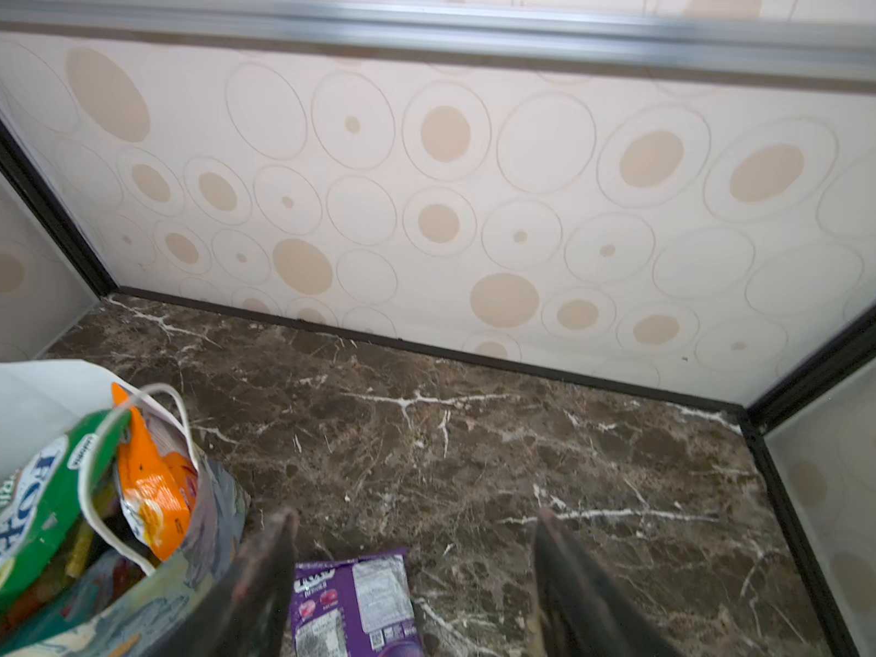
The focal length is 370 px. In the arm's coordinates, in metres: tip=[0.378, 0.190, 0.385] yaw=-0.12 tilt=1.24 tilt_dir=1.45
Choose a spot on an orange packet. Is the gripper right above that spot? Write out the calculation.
Orange packet: pixel (156, 471)
Where the gripper would land: below the image
Error right in the image ~ -0.179 m
Error up in the image ~ 0.085 m
Image right, in the arm's axes = (cos(yaw), sin(yaw)) = (cos(-0.12), sin(-0.12)) = (0.993, -0.120)
Image up, in the arm's axes = (-sin(yaw), cos(yaw)) = (0.120, 0.993)
Move = error right * image right + error up * image up = -0.179 * (0.993, -0.120) + 0.085 * (0.120, 0.993) = (-0.168, 0.106) m
Target = tip + move = (0.378, 0.190) + (-0.168, 0.106) = (0.210, 0.296) m
Distance to move = sqrt((-0.168)**2 + 0.106**2) = 0.199 m
Lined up (within 0.02 m)? 0.199 >= 0.02, so no
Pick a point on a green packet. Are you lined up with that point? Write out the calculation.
Green packet: pixel (14, 532)
Where the gripper would land: below the image
Error right in the image ~ -0.245 m
Error up in the image ~ 0.046 m
Image right, in the arm's axes = (cos(yaw), sin(yaw)) = (cos(-0.12), sin(-0.12)) = (0.993, -0.120)
Image up, in the arm's axes = (-sin(yaw), cos(yaw)) = (0.120, 0.993)
Move = error right * image right + error up * image up = -0.245 * (0.993, -0.120) + 0.046 * (0.120, 0.993) = (-0.238, 0.075) m
Target = tip + move = (0.378, 0.190) + (-0.238, 0.075) = (0.140, 0.265) m
Distance to move = sqrt((-0.238)**2 + 0.075**2) = 0.250 m
Lined up (within 0.02 m)? 0.250 >= 0.02, so no
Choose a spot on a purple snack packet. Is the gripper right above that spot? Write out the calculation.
Purple snack packet: pixel (350, 603)
Where the gripper would land: below the image
Error right in the image ~ -0.063 m
Error up in the image ~ 0.042 m
Image right, in the arm's axes = (cos(yaw), sin(yaw)) = (cos(-0.12), sin(-0.12)) = (0.993, -0.120)
Image up, in the arm's axes = (-sin(yaw), cos(yaw)) = (0.120, 0.993)
Move = error right * image right + error up * image up = -0.063 * (0.993, -0.120) + 0.042 * (0.120, 0.993) = (-0.058, 0.049) m
Target = tip + move = (0.378, 0.190) + (-0.058, 0.049) = (0.320, 0.239) m
Distance to move = sqrt((-0.058)**2 + 0.049**2) = 0.076 m
Lined up (within 0.02 m)? 0.076 >= 0.02, so no
